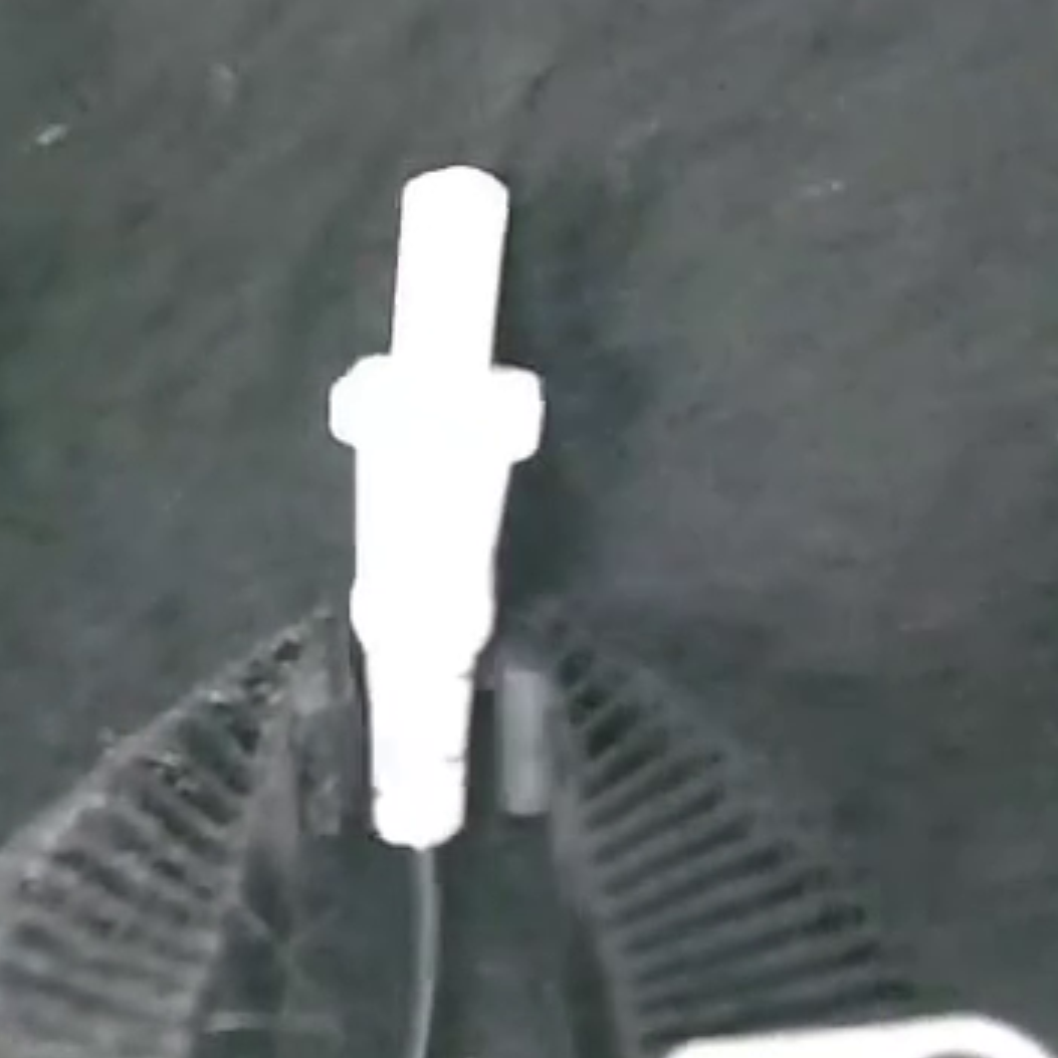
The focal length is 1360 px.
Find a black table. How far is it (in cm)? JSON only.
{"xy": [1038, 137], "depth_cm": 11.1}
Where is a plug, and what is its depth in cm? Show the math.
Pixel: (426, 501)
Edge pixels: (437, 173), (437, 845)
Apparent size = 845 - 173 = 672 px
True size ~ 5.6 cm
Distance = focal length * true size / apparent size = 1360 * 5.6 / 672 = 11.3 cm
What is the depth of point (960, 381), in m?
0.115
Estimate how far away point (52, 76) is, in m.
0.111
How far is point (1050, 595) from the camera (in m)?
0.118
